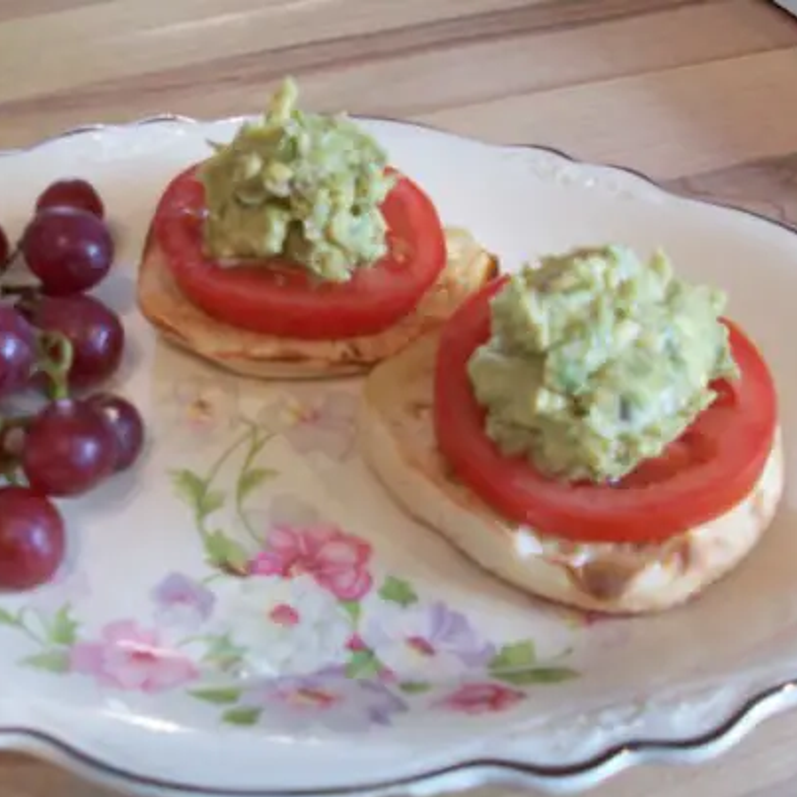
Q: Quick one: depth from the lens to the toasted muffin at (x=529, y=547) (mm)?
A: The depth is 438 millimetres.
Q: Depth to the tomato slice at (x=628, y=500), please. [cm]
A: Depth: 43.1 centimetres.
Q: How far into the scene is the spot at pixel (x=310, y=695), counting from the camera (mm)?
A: It's roughly 425 millimetres from the lens.
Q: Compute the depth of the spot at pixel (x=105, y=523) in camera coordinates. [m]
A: 0.460 metres or so.
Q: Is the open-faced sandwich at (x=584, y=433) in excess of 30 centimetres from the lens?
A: yep
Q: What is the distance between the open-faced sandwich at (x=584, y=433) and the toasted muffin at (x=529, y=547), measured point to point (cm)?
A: They're about 3.1 centimetres apart.
